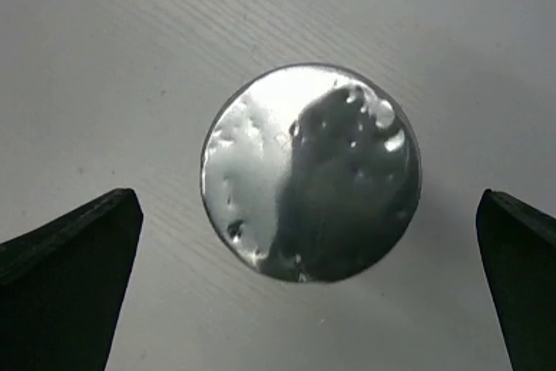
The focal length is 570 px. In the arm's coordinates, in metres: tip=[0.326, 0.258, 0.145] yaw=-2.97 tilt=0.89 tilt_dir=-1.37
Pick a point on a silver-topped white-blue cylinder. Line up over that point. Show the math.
Silver-topped white-blue cylinder: at (310, 172)
Where the gripper would land: (304, 201)
Error right in the picture: about 0.002 m
Error up in the picture: about 0.008 m
Picture right, in the arm's axes = (cos(yaw), sin(yaw)) = (cos(-2.97), sin(-2.97)) = (-0.985, -0.171)
Picture up, in the arm's axes = (-sin(yaw), cos(yaw)) = (0.171, -0.985)
Move = error right * picture right + error up * picture up = 0.002 * (-0.985, -0.171) + 0.008 * (0.171, -0.985) = (-0.001, -0.008) m
Target = tip + move = (0.326, 0.258) + (-0.001, -0.008) = (0.325, 0.250) m
Distance to move = sqrt((-0.001)^2 + (-0.008)^2) = 0.008 m
Lined up to begin with (within 0.02 m)? 0.008 < 0.02, so yes
